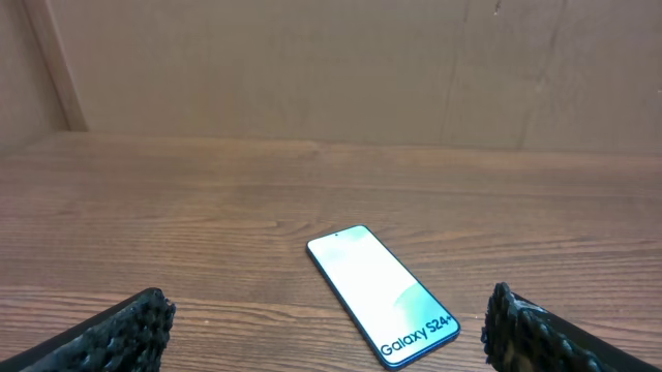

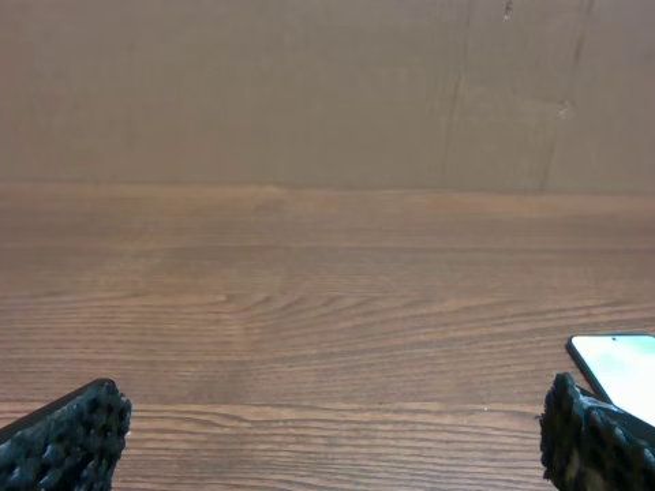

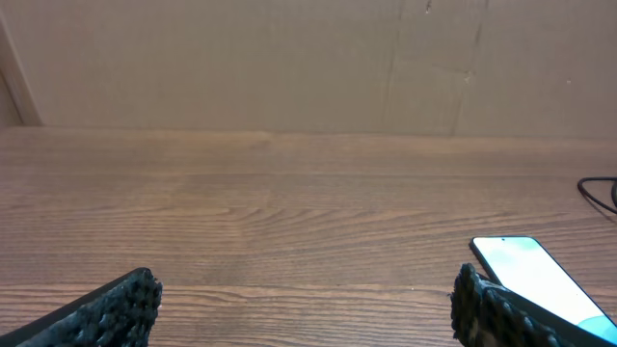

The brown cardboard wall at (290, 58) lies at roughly fifty-six centimetres from the camera.
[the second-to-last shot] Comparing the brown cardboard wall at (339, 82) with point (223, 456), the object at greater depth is the brown cardboard wall at (339, 82).
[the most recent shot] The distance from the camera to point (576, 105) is sixty-one centimetres.
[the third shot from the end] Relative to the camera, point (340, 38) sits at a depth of fifty-four centimetres.
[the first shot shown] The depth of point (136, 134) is sixty-four centimetres.
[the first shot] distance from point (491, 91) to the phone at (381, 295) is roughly forty-four centimetres
